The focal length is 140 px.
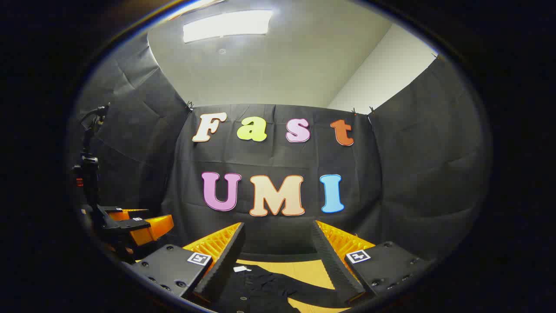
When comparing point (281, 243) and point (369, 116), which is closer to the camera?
point (281, 243)

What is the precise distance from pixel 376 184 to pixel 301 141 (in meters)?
0.467

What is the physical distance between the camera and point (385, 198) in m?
0.592

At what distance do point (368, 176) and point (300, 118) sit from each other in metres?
0.442

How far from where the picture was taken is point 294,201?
49.1cm

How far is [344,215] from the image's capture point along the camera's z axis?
1.736 ft

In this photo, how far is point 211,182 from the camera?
0.445 m

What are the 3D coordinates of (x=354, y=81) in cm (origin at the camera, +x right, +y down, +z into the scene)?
(60.8, -76.4, 77.1)

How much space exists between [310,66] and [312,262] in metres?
1.325

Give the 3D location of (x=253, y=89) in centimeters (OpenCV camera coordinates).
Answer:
(-20.2, -84.3, 111.6)

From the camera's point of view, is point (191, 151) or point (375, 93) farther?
point (375, 93)

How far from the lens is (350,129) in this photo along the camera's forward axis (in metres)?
0.602

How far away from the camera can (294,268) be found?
0.379 m

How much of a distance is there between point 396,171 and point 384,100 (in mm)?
453

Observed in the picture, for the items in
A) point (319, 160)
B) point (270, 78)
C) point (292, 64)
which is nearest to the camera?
point (319, 160)

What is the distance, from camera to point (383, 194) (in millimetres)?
604

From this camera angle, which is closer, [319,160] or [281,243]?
[281,243]

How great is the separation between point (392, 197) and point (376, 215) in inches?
5.51

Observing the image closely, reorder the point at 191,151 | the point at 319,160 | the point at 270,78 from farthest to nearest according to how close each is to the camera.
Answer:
the point at 270,78 → the point at 319,160 → the point at 191,151

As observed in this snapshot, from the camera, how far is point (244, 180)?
0.469 meters

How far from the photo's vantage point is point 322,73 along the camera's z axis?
0.839m

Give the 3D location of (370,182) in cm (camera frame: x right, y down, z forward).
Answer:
(46.4, 6.6, 58.2)

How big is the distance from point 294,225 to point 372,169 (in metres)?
0.485
